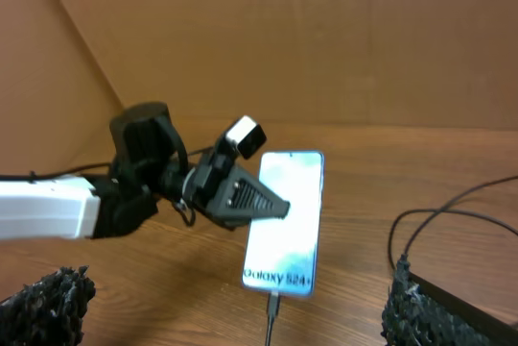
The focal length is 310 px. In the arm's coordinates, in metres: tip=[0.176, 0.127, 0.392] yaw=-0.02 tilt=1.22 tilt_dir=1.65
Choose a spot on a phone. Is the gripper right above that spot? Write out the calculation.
Phone: at (283, 238)
Spot straight below the gripper: below the picture
Offset right in the picture: about -0.010 m
Offset up in the picture: about 0.133 m
Picture right, in the arm's axes = (cos(yaw), sin(yaw)) = (cos(-0.02), sin(-0.02)) = (1.000, -0.020)
Picture up, in the arm's axes = (-sin(yaw), cos(yaw)) = (0.020, 1.000)
Move = offset right * picture right + offset up * picture up = -0.010 * (1.000, -0.020) + 0.133 * (0.020, 1.000) = (-0.007, 0.133) m
Goal = tip + move = (0.176, 0.127) + (-0.007, 0.133) = (0.169, 0.260) m
Distance to move = sqrt((-0.007)^2 + 0.133^2) = 0.133 m
Lined up (within 0.02 m)? 0.133 >= 0.02, so no
